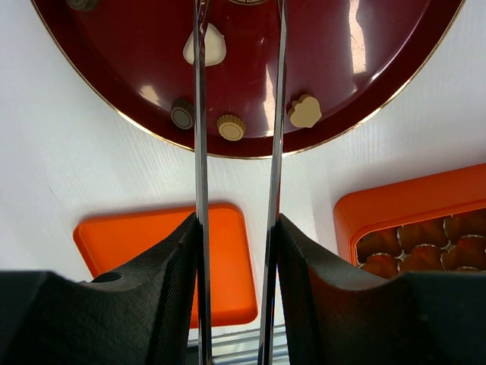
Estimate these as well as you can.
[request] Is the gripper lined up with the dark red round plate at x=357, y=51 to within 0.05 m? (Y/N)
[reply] N
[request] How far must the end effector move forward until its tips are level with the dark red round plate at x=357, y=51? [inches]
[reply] Close to 5.9 in.
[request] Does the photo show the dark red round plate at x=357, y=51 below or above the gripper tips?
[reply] The dark red round plate at x=357, y=51 appears above the gripper tips in the photo.
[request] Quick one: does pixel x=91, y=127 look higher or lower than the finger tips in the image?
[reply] Pixel x=91, y=127 is higher in the image.
